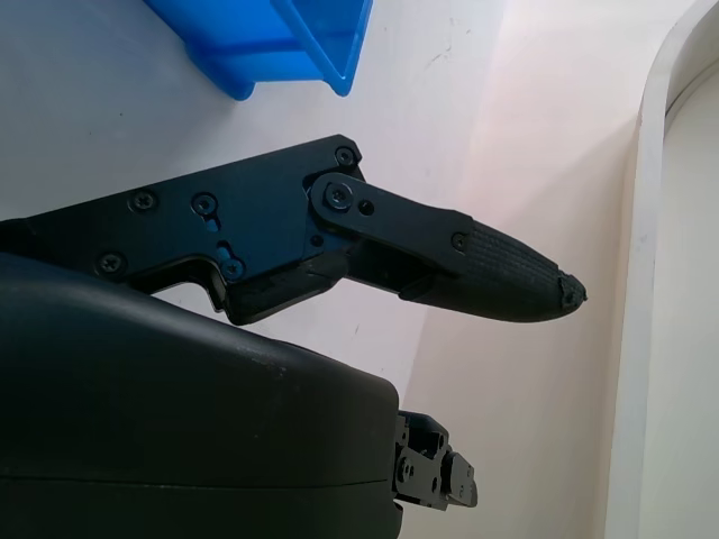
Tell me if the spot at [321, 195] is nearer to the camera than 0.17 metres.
yep
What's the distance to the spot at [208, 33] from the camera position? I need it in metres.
0.202 metres
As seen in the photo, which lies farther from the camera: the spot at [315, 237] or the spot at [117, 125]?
the spot at [117, 125]
